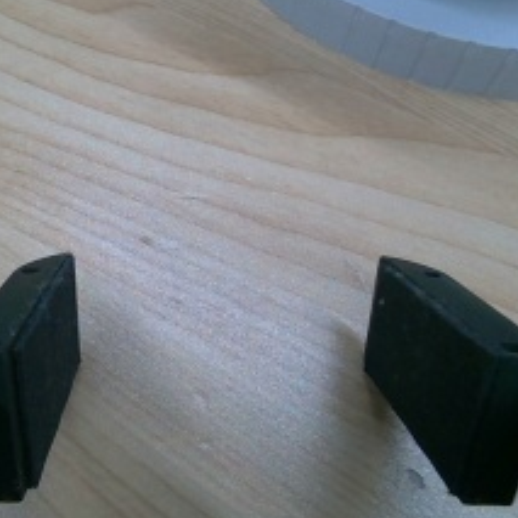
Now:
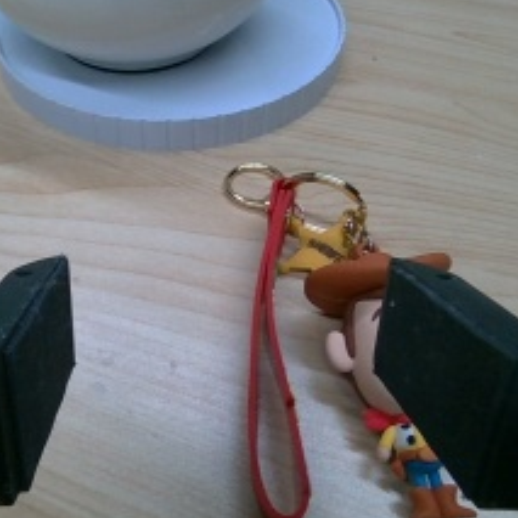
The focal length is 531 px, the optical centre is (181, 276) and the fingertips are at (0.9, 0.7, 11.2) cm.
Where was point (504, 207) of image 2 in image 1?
out of view
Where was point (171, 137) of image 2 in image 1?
[500, 76]
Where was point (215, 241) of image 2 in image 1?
out of view
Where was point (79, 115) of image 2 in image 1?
[365, 19]
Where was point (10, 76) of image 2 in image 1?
out of view
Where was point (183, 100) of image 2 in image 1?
out of view
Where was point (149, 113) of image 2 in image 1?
[478, 33]
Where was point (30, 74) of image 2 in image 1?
out of view
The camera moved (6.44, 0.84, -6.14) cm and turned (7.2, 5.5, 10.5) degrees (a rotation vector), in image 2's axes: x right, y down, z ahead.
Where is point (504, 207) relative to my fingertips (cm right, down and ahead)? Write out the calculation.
Same point in image 1: out of view, so can't triangulate
Estimated depth ~ 19.7 cm
Right of the camera = (x - centre x) * depth / focal length = (504 - 181) * 19.7 / 531 = 12.0 cm
Down from the camera = (y - centre y) * depth / focal length = (207 - 276) * 19.7 / 531 = -2.6 cm
From the fingertips = (right, down, depth) - fingertips = (12.0, -2.6, 19.7) - (0.9, 0.7, 11.2) = (11.1, -3.3, 8.5) cm
Between the fingers? no
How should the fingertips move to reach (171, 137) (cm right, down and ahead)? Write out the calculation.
Same point in image 1: (500, 76)
Lens distortion: small
Without the rotation = (500, 76) rotated by (-7.2, -5.5, -10.5) degrees = (391, 111)
Disparity in x = 391 - 171 = 220 px
Pixels from centre = 391 - 181 = 210 px
Depth = (focal length * move right - pixels from centre * move ahead) / disparity = (531 * 6.44 - 210 * (-6.14)) / 220 = (3419.64 - (-1289.4)) / 220 = 4709.04 / 220 = 21.4 cm
Right of the camera = (x - centre x) * depth / focal length = (171 - 181) * 21.4 / 531 = -0.4 cm
Down from the camera = (y - centre y) * depth / focal length = (137 - 276) * 21.4 / 531 = -5.6 cm
From the fingertips = (right, down, depth) - fingertips = (-0.4, -5.6, 21.4) - (0.9, 0.7, 11.2) = (-1.3, -6.3, 10.2) cm
Between the fingers? no
